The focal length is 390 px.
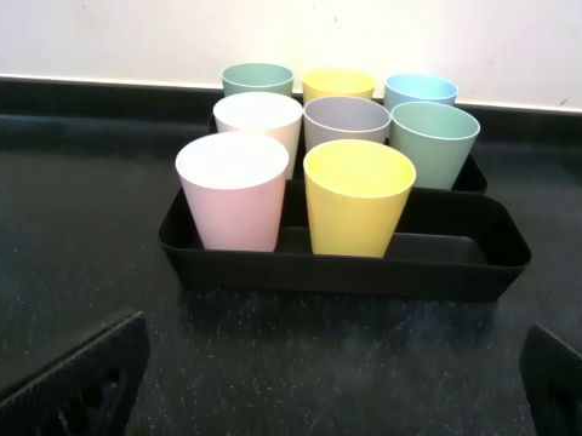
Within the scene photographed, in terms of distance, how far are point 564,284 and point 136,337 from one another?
0.330 m

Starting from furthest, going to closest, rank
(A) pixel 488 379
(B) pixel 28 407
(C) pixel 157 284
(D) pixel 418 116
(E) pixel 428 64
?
1. (E) pixel 428 64
2. (D) pixel 418 116
3. (C) pixel 157 284
4. (A) pixel 488 379
5. (B) pixel 28 407

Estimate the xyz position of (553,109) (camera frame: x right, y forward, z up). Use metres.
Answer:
(0.319, 0.455, 0.132)

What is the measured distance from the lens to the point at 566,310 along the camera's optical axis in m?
0.279

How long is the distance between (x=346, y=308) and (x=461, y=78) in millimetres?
324

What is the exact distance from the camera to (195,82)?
0.481 meters

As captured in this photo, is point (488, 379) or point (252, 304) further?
point (252, 304)

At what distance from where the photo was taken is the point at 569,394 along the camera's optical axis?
2.98 inches

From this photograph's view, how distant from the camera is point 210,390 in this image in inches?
9.13

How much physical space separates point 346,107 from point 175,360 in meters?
0.255

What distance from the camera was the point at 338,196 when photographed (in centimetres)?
23.9

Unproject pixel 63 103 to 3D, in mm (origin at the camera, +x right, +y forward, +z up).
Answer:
(-276, 493, 140)

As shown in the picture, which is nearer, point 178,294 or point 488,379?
point 488,379

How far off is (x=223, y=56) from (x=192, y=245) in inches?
9.91

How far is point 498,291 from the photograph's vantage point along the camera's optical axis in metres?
0.270

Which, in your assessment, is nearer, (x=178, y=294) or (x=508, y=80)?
(x=178, y=294)

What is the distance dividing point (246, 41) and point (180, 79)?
0.312 feet

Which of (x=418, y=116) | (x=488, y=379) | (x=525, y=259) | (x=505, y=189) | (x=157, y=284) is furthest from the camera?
(x=505, y=189)

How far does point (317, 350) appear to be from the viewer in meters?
0.253

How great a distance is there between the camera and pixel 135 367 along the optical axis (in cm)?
9.2

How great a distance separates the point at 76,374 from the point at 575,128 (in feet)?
1.836

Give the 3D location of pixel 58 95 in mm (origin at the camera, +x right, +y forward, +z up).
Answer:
(-278, 487, 148)

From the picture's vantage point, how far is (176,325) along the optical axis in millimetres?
269
